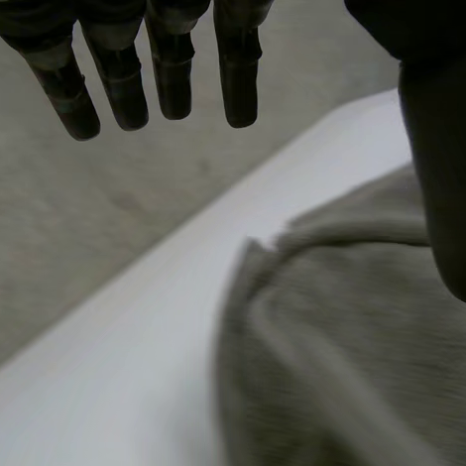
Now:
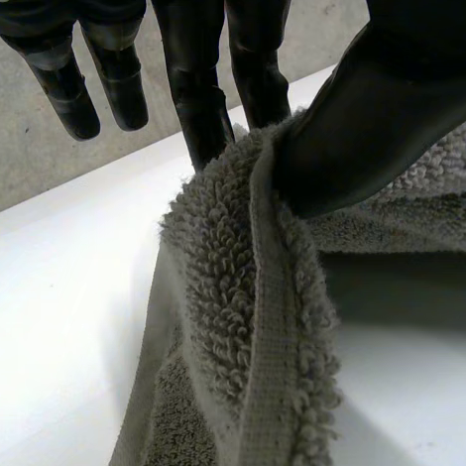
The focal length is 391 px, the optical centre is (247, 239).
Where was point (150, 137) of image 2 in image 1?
[127, 260]
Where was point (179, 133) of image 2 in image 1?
[155, 249]
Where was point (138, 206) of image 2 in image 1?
[138, 339]
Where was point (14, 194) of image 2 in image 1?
[1, 354]
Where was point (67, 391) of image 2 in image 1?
out of view
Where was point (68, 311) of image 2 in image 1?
out of view
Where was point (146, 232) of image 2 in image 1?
[156, 367]
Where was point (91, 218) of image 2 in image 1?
[93, 363]
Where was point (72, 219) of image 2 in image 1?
[73, 369]
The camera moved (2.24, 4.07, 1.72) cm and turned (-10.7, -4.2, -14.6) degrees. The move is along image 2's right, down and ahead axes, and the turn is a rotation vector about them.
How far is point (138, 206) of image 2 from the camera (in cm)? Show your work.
Same point in image 1: (138, 339)
Lens distortion: small
Corrected for the turn = (138, 339) rotated by (10.7, 4.2, 14.6) degrees = (159, 238)
Parallax in y = 238 - 206 = 32 px
Pixels from centre = 238 - 239 = -1 px
Depth = (focal length * move down - pixels from centre * move ahead) / parallax = (391 * 4.07 - (-1) * 1.72) / 32 = (1591.37 - (-1.72)) / 32 = 1593.09 / 32 = 49.8 cm
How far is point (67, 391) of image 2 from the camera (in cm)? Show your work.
Same point in image 1: out of view, so can't triangulate
Depth ≈ 26.2 cm
